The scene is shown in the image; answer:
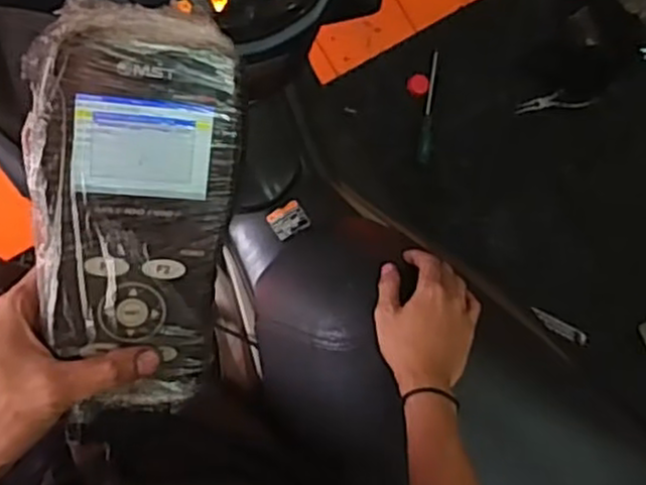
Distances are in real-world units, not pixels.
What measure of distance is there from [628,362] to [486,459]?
2.971ft

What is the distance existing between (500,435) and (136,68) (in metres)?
0.560

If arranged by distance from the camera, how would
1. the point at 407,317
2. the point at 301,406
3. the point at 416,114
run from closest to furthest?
the point at 407,317, the point at 301,406, the point at 416,114

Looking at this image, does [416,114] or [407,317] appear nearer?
[407,317]

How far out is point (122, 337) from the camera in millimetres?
416

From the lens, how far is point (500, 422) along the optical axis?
762 millimetres

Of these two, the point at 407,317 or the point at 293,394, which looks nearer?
the point at 407,317

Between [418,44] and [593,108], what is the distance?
1.290 ft

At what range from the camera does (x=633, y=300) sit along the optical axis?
1.537 metres

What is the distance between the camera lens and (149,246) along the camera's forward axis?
0.401 m

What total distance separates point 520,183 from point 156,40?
129.0 cm

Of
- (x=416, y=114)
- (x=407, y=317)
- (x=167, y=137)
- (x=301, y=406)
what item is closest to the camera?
(x=167, y=137)

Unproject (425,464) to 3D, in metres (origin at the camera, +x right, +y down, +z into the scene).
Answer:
(0.081, 0.175, 0.581)

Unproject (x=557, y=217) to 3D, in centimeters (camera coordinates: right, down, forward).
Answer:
(49.5, -5.4, 154.5)

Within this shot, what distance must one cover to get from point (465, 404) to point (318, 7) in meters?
0.458

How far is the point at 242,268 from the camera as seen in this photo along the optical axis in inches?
35.67

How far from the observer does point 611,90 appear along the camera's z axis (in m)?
1.546

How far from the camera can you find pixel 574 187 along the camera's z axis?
154.2cm

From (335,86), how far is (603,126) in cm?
58.0

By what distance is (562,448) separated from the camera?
75.2 cm

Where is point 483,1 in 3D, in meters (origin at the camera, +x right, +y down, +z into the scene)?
(0.340, -0.512, 1.546)

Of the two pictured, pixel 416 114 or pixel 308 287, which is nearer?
pixel 308 287

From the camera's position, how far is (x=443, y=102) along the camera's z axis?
152.1cm
